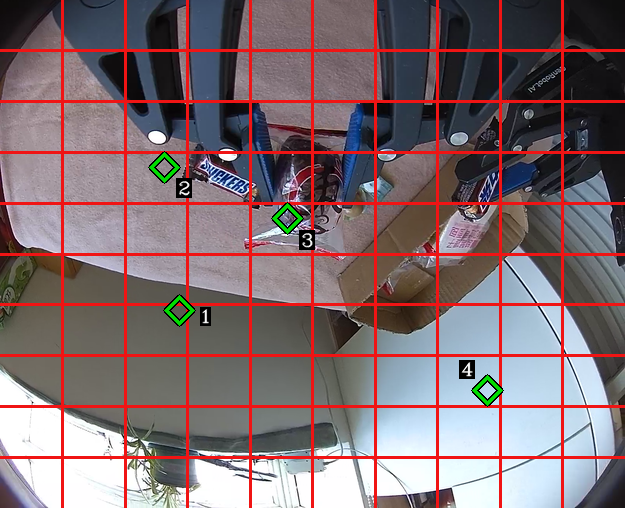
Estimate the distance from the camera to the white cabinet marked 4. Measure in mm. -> In camera coordinates, the white cabinet marked 4 has a depth of 301 mm.
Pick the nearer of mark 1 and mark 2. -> In the comparison between mark 1 and mark 2, the closer to the camera is mark 2.
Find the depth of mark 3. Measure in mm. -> The camera is separated from mark 3 by 105 mm.
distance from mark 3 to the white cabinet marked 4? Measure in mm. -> Measured in 3D, the distance from mark 3 to the white cabinet marked 4 is 459 mm.
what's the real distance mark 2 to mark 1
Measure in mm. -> The vector from mark 2 to mark 1 has a length of 585 mm.
